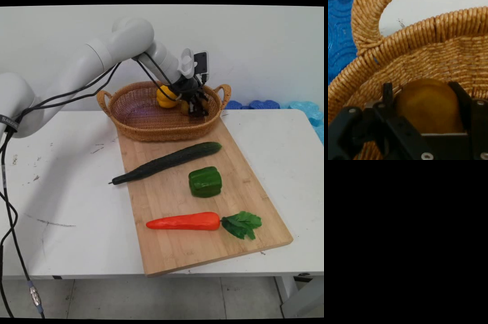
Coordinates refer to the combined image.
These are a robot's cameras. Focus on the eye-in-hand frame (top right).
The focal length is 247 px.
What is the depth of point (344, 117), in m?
0.13
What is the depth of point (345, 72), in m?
0.17
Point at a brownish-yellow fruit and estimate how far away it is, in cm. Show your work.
Position in the image: (429, 104)
Edge pixels: (396, 108), (458, 104)
Size in the image = √((458 − 396)² + (108 − 104)²) = 62 px
True size ≈ 4.0 cm
Distance = focal length × true size / size in the image = 247 × 4.0 / 62 = 15.9 cm
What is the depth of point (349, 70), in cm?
16.9
